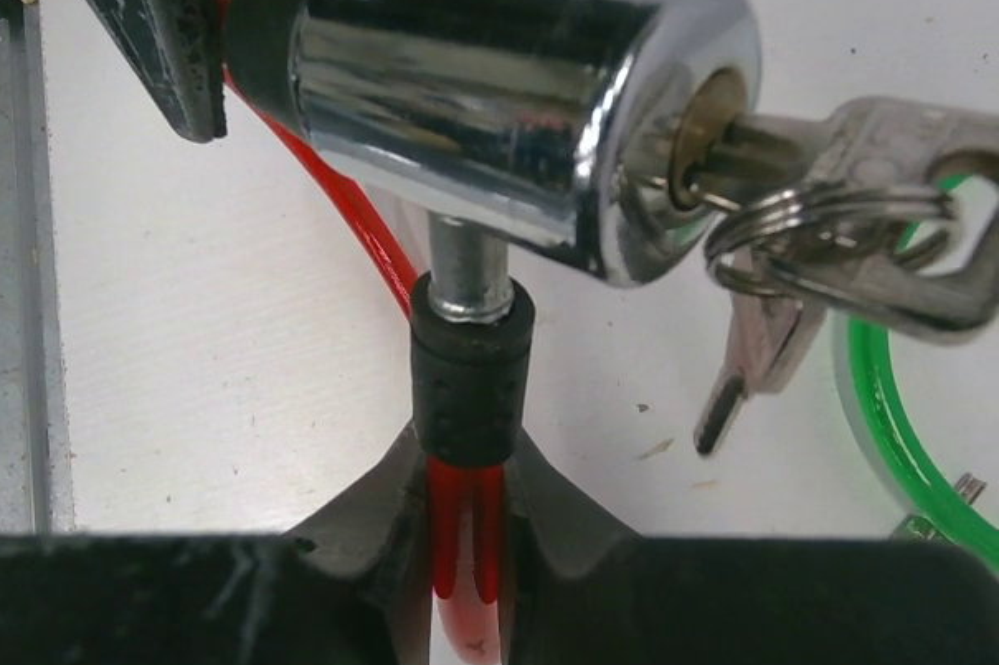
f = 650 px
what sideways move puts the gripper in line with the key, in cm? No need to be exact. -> Best guess: 4 cm right.
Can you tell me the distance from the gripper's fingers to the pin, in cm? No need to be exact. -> Looks like 8 cm.
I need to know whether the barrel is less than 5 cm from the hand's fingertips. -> nope
